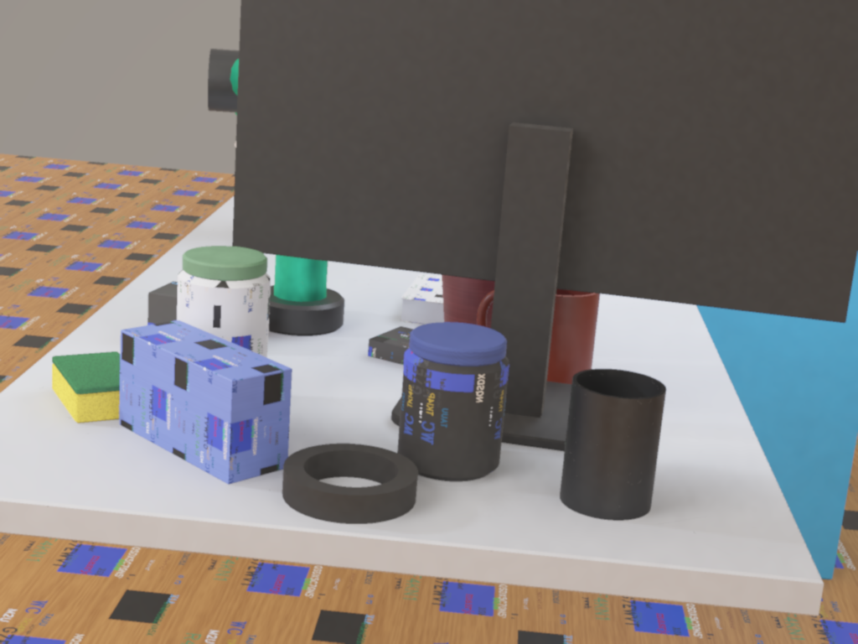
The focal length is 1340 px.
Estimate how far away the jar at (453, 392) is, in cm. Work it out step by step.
True span ≈ 13.6 cm
Endpoints: (445, 481), (460, 323)
Apparent span = √((460 - 445)² + (481 - 323)²) = 159 px
Depth = focal length · true span / apparent span = 1340 · 13.6 / 159 = 114.6 cm
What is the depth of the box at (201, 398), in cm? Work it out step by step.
True span ≈ 10.6 cm
Endpoints: (177, 456), (227, 340)
Apparent span = √((227 - 177)² + (456 - 340)²) = 126 px
Depth = focal length · true span / apparent span = 1340 · 10.6 / 126 = 112.7 cm
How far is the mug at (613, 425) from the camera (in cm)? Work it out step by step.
True span ≈ 12.6 cm
Endpoints: (601, 518), (621, 370)
Apparent span = √((621 - 601)² + (518 - 370)²) = 149 px
Depth = focal length · true span / apparent span = 1340 · 12.6 / 149 = 113.3 cm
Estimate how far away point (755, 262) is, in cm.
121.4
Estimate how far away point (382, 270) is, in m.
1.812
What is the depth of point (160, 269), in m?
1.727
